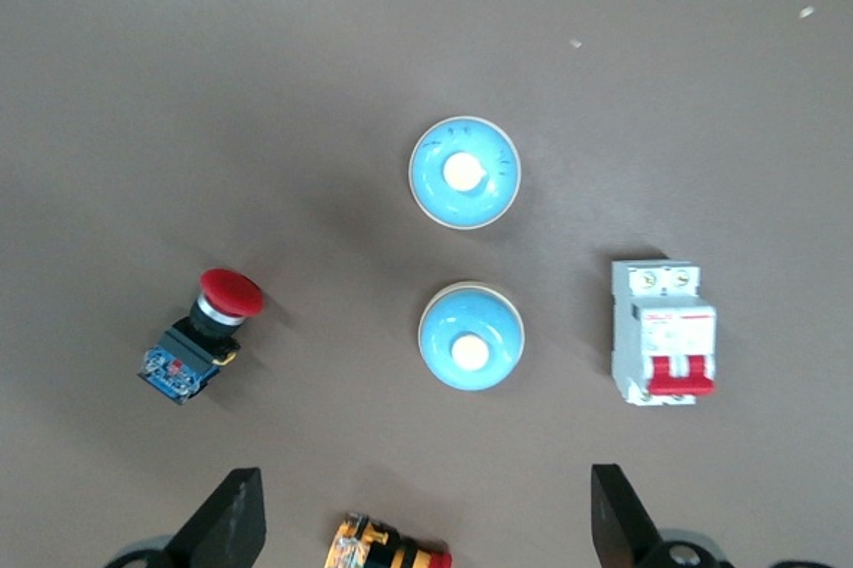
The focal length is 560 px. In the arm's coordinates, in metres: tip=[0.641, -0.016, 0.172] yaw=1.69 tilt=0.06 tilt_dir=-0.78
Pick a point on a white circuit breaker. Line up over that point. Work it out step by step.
White circuit breaker: at (663, 321)
Spot straight below the gripper: (454, 342)
Gap right in the image ≈ 0.105 m
Gap up in the image ≈ 0.017 m
Image right, in the arm's axes = (cos(yaw), sin(yaw)) = (cos(1.69), sin(1.69)) = (-0.119, 0.993)
Image up, in the arm's axes = (-sin(yaw), cos(yaw)) = (-0.993, -0.119)
Move = gap right × image right + gap up × image up = 0.105 × (-0.119, 0.993) + 0.017 × (-0.993, -0.119) = (-0.029, 0.102) m
Goal = tip + move = (0.641, -0.016) + (-0.029, 0.102) = (0.612, 0.086) m
Distance to move = √((-0.029)² + 0.102²) = 0.106 m
Lined up to begin with (within 0.02 m)? 0.106 ≥ 0.02, so no
